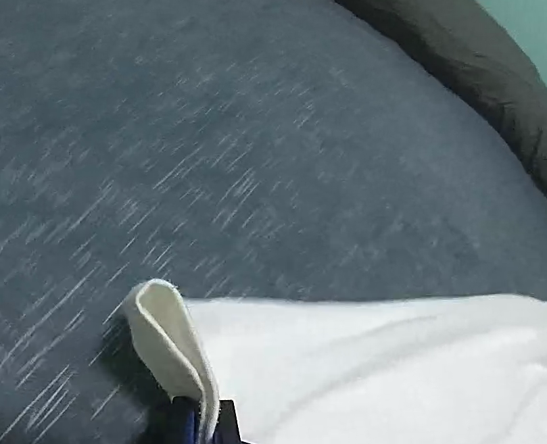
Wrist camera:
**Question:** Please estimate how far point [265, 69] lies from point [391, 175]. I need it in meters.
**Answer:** approx 0.139 m

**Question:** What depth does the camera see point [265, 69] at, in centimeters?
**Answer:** About 34.9 cm from the camera.

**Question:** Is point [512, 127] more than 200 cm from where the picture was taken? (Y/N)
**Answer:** N

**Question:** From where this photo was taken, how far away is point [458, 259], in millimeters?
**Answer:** Roughly 333 mm.

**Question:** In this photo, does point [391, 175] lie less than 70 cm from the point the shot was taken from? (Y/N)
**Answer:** Y

